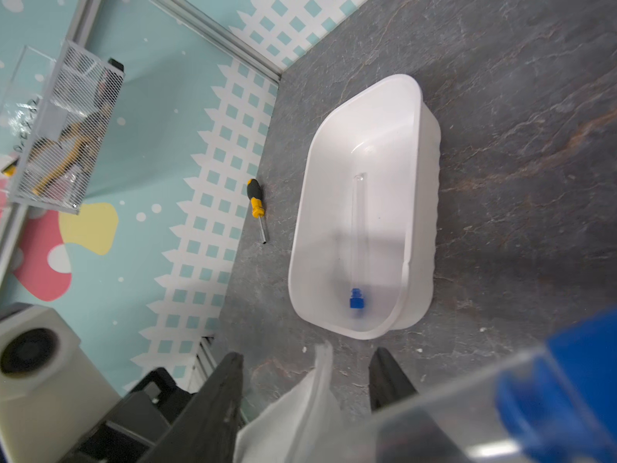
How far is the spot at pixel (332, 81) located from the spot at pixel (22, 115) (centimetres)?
Approx. 55.5 centimetres.
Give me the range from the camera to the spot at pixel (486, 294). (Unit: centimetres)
Approx. 21.7 centimetres.
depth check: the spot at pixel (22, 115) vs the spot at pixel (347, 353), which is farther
The spot at pixel (22, 115).
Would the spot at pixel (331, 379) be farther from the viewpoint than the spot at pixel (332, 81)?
No.
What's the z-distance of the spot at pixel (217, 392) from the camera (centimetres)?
Approx. 7.2 centimetres.
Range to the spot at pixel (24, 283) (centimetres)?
Approx. 50.0 centimetres.
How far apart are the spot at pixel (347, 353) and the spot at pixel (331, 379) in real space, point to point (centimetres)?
Approx. 3.9 centimetres.
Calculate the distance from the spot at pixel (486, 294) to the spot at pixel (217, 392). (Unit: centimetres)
Approx. 22.4 centimetres.
